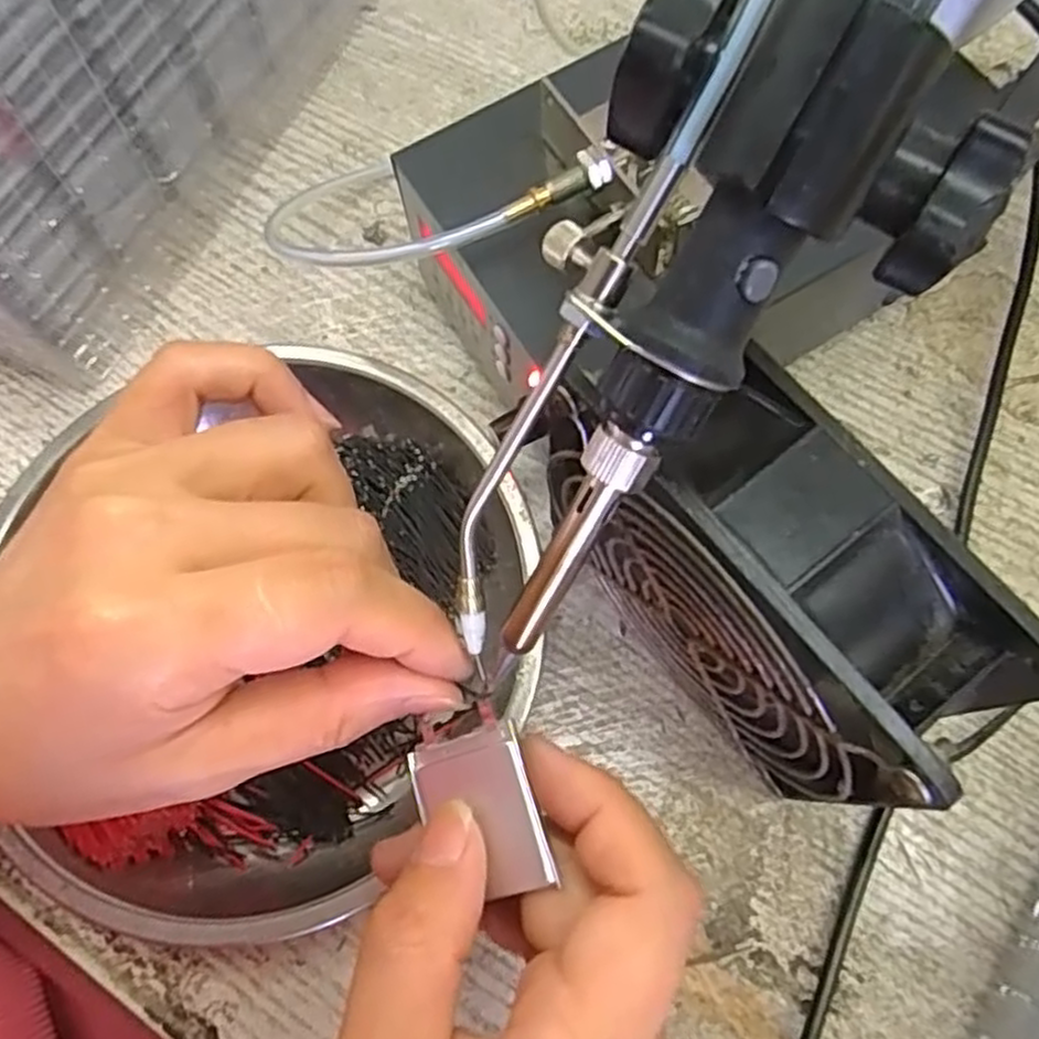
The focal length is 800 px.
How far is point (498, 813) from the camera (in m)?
0.17
